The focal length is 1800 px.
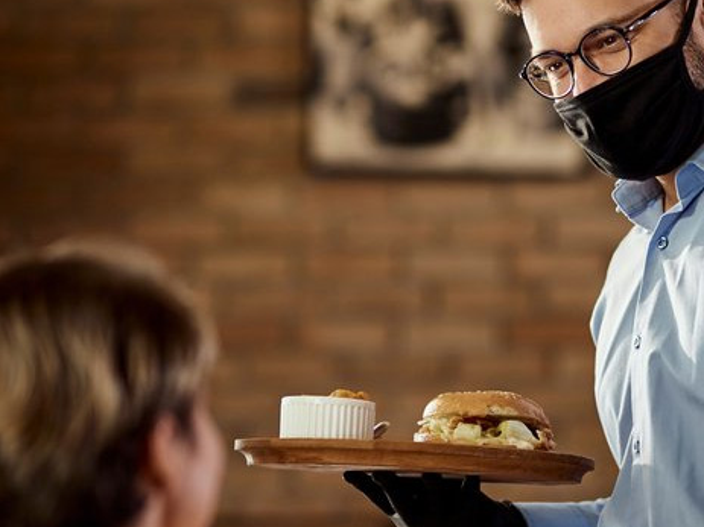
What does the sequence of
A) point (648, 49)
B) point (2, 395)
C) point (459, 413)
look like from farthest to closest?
1. point (459, 413)
2. point (648, 49)
3. point (2, 395)

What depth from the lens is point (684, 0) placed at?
191cm

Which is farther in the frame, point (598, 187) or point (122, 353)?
point (598, 187)

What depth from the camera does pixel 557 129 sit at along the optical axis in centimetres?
569

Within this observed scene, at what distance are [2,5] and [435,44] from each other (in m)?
1.37

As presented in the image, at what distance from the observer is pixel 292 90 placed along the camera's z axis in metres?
5.73

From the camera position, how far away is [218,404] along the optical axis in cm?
569

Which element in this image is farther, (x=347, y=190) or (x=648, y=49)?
(x=347, y=190)

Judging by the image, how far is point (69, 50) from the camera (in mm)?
5757

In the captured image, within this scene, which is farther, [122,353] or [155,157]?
[155,157]

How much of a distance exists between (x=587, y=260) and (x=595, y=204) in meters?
0.18

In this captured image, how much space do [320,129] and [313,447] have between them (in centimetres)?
372

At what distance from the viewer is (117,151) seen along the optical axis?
5746mm

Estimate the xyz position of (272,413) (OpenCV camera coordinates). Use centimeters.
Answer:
(-25, 48, 575)

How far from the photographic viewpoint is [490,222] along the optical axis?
5729mm

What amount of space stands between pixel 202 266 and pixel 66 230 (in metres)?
0.44

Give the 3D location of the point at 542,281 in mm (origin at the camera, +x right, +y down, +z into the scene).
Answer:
(605, 58, 5719)

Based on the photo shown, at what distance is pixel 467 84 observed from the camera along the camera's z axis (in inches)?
223

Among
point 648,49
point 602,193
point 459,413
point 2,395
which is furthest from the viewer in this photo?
point 602,193

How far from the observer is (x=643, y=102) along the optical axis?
1.91 metres

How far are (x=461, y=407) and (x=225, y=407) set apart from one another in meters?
3.44

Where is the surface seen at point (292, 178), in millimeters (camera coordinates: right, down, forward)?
(-187, -269, 5733)

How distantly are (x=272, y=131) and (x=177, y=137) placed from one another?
0.30 meters
